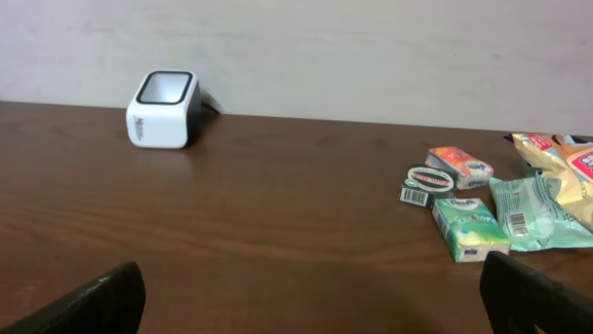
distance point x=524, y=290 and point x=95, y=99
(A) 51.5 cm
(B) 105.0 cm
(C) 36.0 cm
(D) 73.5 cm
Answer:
(D)
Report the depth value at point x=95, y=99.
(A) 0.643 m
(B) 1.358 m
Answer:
(A)
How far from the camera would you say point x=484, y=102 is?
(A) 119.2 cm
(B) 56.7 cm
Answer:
(B)
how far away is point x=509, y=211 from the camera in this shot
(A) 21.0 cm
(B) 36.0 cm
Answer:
(B)
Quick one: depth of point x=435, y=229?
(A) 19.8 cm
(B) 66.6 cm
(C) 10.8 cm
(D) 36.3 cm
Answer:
(D)
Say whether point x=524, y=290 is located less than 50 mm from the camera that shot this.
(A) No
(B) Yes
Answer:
(A)
